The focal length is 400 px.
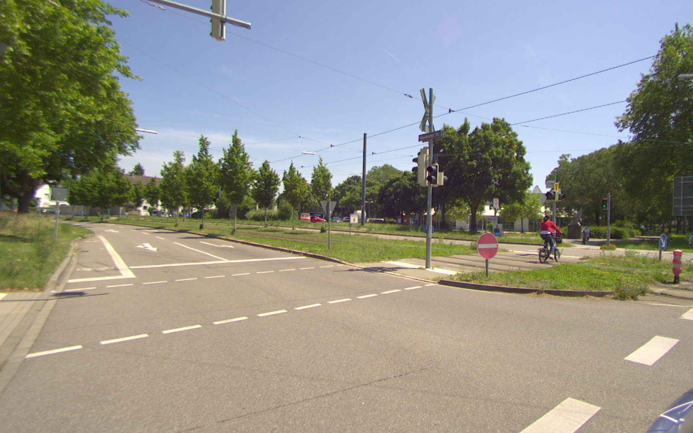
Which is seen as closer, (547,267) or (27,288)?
(27,288)

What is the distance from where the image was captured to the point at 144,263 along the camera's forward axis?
42.2 feet

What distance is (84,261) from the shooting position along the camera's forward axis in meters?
13.4

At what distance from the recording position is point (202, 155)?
32.7 m

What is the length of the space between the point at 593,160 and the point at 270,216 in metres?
49.4

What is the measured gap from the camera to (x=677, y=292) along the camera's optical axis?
329 inches

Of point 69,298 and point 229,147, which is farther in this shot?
point 229,147

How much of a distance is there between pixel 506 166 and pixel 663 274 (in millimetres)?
33010

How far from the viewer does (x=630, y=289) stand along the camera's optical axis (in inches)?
302

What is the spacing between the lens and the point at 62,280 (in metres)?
9.23

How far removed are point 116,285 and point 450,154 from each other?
130 ft

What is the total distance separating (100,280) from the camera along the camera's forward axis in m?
9.28

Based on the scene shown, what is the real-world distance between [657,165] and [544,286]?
39.6 metres

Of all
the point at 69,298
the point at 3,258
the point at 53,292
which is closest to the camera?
the point at 69,298

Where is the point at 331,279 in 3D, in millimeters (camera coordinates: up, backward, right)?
(-1467, -9576, -351)

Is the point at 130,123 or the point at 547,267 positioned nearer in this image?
the point at 547,267

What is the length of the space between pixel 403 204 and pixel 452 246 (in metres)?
47.9

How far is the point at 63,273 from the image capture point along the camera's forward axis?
9.73 m

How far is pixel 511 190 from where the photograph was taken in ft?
134

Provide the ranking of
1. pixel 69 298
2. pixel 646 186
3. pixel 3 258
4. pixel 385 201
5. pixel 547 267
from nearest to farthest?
pixel 69 298 < pixel 3 258 < pixel 547 267 < pixel 646 186 < pixel 385 201

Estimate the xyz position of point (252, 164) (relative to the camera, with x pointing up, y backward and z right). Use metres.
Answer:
(3.46, -27.49, -6.44)

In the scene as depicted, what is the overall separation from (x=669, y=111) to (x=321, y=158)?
3051cm

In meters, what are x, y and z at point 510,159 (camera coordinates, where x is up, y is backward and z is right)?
(5.76, -41.67, 17.37)
